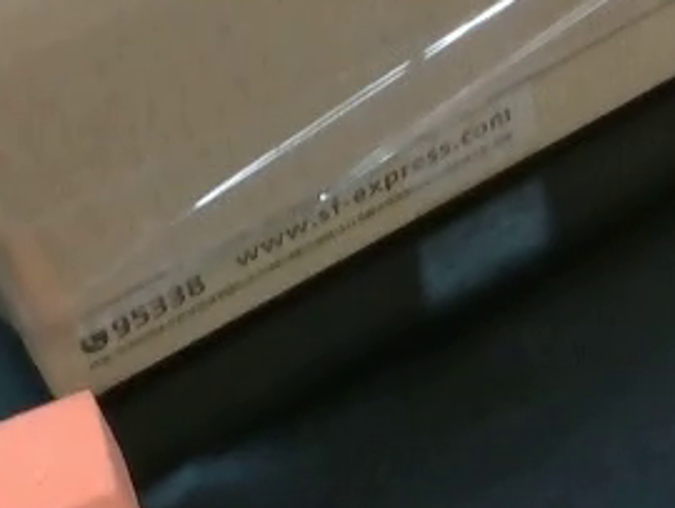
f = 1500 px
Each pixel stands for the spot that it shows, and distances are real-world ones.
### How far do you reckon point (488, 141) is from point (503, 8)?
about 4.8 centimeters

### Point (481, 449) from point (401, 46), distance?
about 10.9 centimeters

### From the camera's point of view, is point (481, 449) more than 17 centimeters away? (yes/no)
yes

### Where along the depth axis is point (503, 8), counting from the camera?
about 41.6 centimeters

